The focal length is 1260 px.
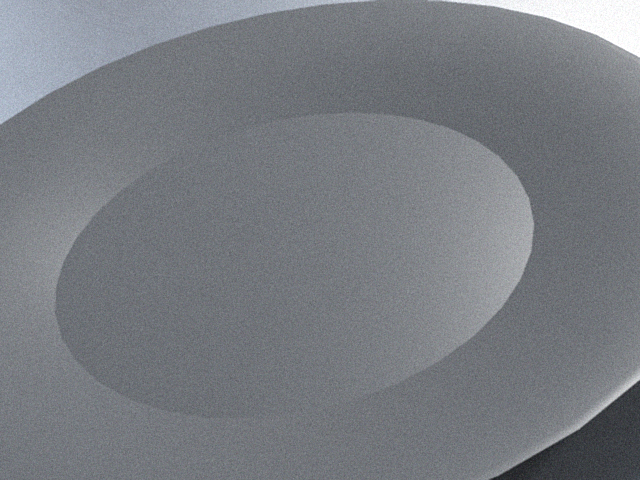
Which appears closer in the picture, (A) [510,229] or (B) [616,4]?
(A) [510,229]

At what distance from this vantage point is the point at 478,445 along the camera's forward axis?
0.981 ft

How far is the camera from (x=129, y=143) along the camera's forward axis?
45.7 cm

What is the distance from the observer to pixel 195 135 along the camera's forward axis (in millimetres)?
459

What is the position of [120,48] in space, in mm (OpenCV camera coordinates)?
(-85, -82, 539)

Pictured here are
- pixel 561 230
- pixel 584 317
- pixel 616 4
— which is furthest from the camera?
pixel 616 4

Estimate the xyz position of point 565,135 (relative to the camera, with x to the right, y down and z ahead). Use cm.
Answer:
(7.9, -3.4, 40.7)

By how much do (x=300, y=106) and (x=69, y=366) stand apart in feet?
0.468

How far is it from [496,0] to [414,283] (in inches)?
7.20

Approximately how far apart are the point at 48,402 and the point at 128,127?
0.140 meters

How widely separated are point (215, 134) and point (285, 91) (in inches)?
1.24

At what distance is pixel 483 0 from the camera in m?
0.513

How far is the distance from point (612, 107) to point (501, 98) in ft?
0.138

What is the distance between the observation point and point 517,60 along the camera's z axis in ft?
1.451

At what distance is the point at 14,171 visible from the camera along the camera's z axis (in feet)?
1.458

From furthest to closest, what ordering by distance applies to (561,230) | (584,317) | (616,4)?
(616,4) > (561,230) > (584,317)

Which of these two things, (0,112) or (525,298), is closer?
(525,298)

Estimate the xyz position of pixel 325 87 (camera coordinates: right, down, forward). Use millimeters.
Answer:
(2, -56, 465)

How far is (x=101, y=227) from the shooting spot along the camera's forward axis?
1.394ft

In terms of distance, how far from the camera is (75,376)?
364 millimetres

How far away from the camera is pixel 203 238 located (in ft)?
1.342

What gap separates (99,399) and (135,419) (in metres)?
0.016
